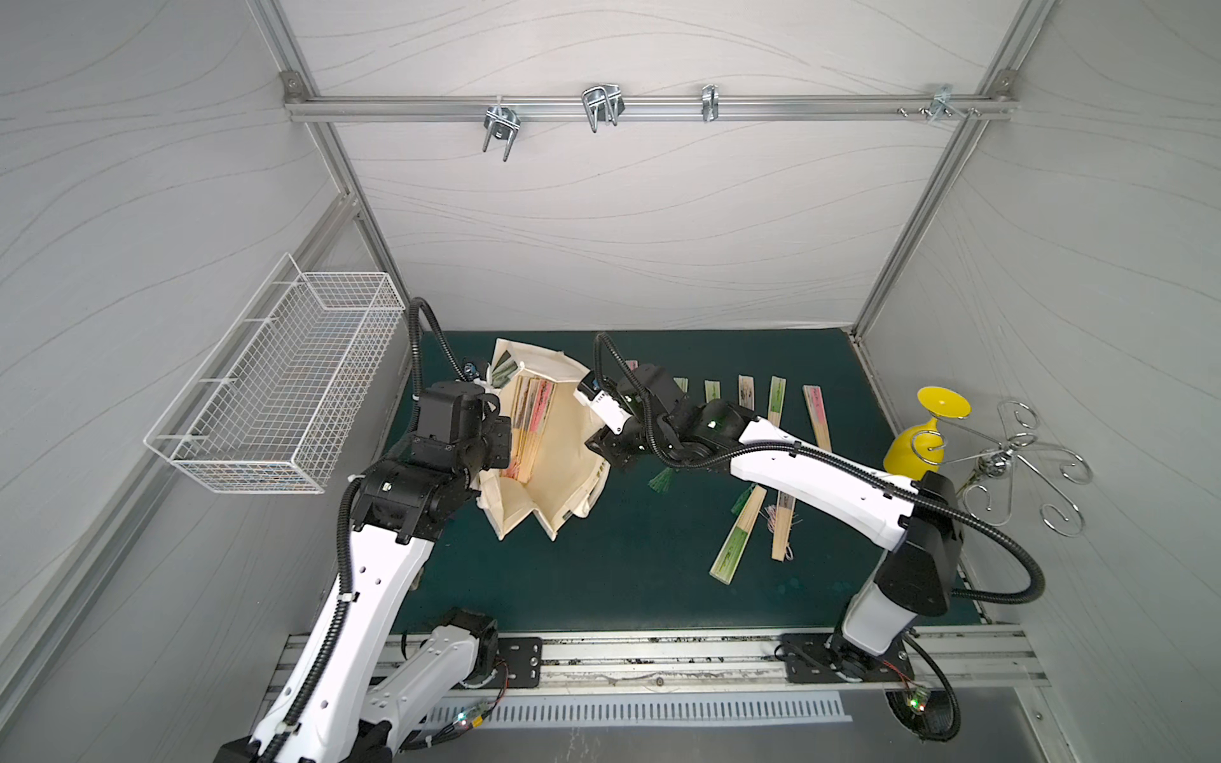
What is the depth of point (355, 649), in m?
0.39
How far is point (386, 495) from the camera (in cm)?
44.2
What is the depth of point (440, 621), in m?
0.65
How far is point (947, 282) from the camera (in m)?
0.96
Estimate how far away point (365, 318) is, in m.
0.71
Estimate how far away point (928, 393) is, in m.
0.77
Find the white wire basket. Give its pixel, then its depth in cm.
(333, 334), 79.2 cm
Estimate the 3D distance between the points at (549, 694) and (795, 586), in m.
0.46
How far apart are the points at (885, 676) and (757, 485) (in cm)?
51.0
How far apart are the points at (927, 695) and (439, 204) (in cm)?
124.9
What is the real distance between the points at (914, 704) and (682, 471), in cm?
59.9
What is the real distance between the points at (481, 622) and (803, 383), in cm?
85.2
